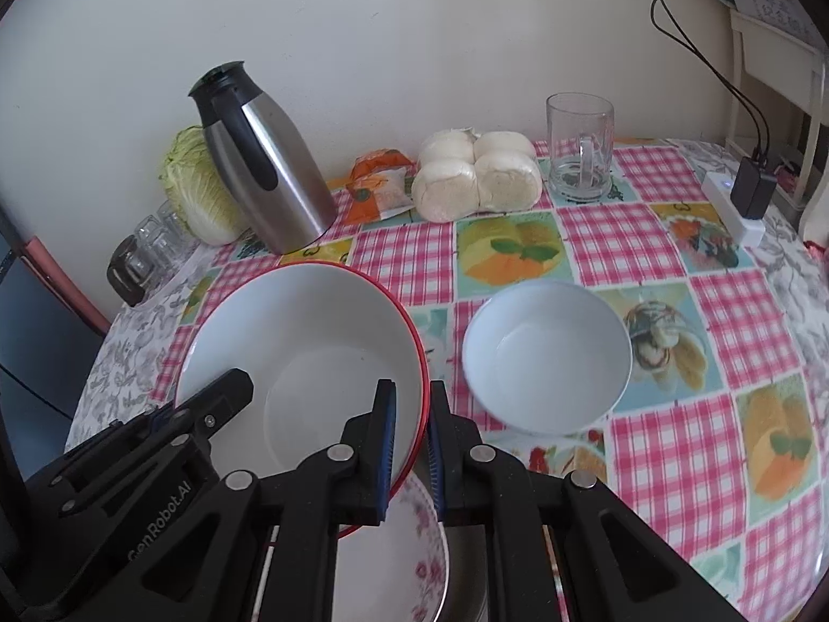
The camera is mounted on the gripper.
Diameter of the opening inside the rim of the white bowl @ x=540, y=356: 10.4 centimetres
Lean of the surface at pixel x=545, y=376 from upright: 89 degrees
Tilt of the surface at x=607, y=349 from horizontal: 47 degrees
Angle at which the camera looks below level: 51 degrees
